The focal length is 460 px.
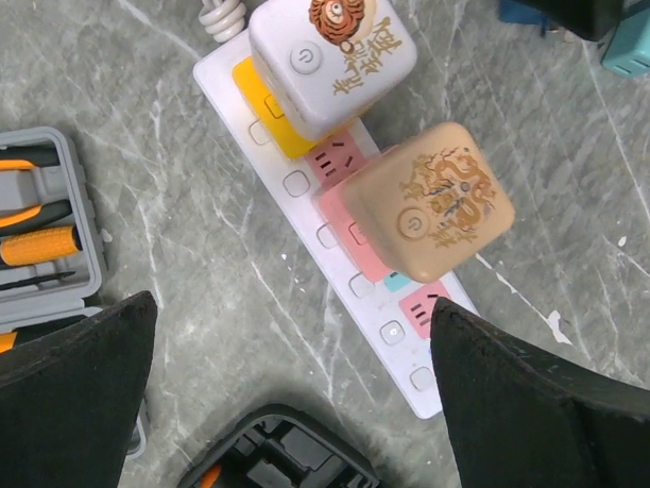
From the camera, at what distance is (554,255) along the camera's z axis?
1.185ft

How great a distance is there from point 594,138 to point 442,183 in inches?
8.71

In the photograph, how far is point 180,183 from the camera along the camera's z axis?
1.112 feet

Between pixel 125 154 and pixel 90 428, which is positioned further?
pixel 125 154

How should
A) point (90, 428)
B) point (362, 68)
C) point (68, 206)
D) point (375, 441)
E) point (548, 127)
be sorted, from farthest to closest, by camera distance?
point (375, 441) → point (548, 127) → point (68, 206) → point (362, 68) → point (90, 428)

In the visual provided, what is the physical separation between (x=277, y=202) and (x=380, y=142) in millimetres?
90

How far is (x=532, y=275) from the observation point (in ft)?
1.19

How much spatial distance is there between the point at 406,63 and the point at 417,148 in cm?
3.6

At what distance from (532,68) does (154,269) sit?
1.050 ft

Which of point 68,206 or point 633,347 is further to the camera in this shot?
point 633,347

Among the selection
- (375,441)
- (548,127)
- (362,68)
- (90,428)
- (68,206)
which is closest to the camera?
(90,428)

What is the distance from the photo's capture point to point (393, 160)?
0.20 meters

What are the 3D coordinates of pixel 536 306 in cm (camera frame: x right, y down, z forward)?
(16.7, 5.0, 36.6)

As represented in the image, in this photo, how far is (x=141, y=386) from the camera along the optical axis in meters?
0.13

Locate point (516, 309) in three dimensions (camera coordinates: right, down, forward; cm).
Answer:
(15.1, 5.2, 36.5)

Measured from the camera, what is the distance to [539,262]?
361mm

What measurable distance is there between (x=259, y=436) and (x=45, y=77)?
311mm

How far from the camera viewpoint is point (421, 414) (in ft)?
1.11

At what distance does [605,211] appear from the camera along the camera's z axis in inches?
14.12

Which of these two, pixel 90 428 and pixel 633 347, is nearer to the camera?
pixel 90 428

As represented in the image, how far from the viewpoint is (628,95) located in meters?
0.35

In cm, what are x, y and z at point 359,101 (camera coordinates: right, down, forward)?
(1.4, -6.0, 19.4)

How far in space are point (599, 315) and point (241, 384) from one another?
0.29m
